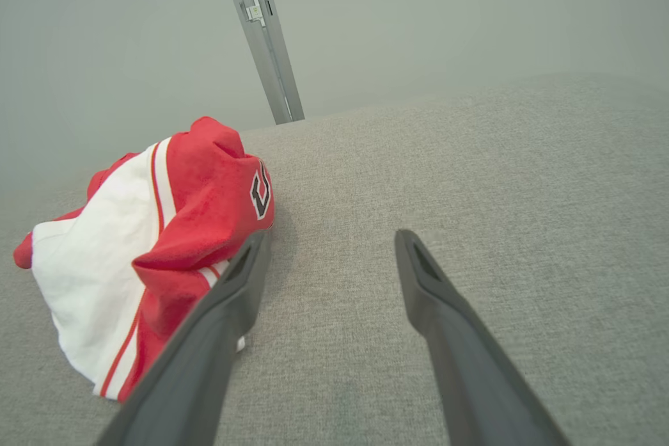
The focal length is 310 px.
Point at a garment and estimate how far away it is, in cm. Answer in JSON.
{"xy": [159, 258], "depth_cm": 14.2}
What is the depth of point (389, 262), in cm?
19.8
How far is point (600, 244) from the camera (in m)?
0.177
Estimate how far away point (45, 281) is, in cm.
17.0
